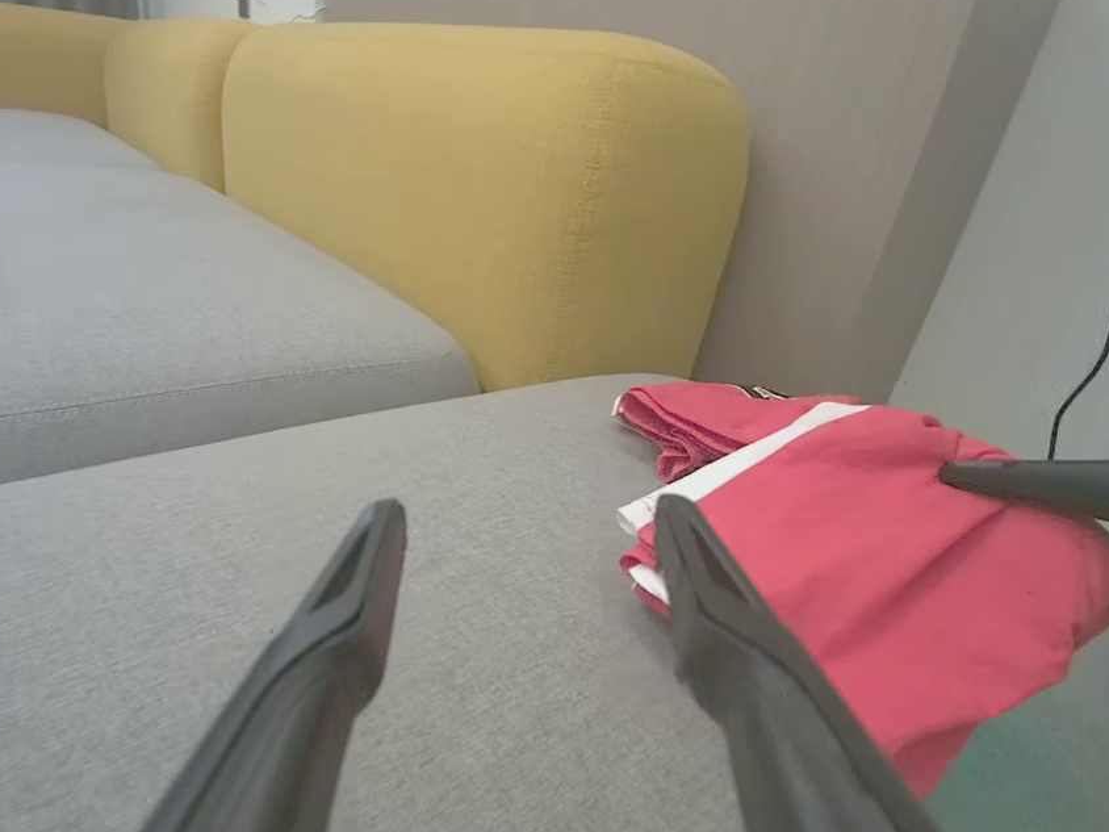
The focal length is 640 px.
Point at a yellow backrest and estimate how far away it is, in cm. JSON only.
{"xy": [505, 166], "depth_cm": 72.3}
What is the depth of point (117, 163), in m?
1.447
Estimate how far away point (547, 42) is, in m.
0.710
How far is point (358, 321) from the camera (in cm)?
70.2
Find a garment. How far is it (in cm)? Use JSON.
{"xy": [942, 589], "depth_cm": 24.7}
